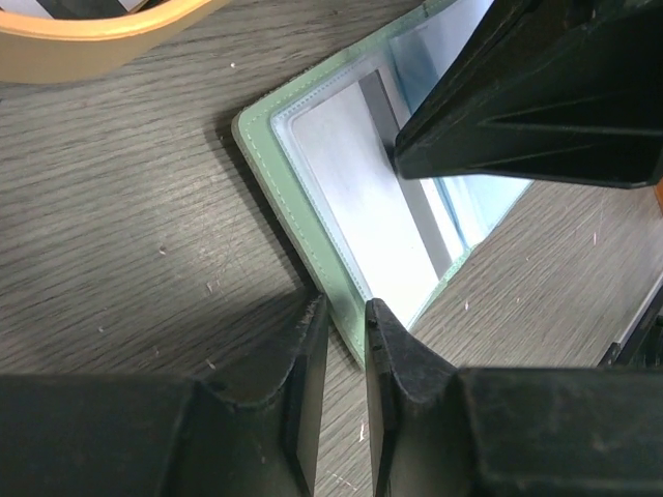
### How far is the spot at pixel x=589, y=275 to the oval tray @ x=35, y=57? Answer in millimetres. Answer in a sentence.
The direct distance between the spot at pixel x=589, y=275 and the oval tray @ x=35, y=57 works out to 329 millimeters.

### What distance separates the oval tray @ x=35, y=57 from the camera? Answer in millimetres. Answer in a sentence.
Along the camera's viewing axis, the oval tray @ x=35, y=57 is 74 millimeters out.

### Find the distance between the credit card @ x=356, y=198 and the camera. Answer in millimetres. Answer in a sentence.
The range from the camera to the credit card @ x=356, y=198 is 151 millimeters.

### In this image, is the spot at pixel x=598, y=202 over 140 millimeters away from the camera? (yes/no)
Yes

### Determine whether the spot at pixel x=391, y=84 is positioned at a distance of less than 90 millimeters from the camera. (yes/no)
No

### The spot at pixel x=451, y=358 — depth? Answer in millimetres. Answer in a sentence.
Along the camera's viewing axis, the spot at pixel x=451, y=358 is 204 millimeters out.

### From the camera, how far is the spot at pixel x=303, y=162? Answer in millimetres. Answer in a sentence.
The distance from the camera to the spot at pixel x=303, y=162 is 136 millimeters.

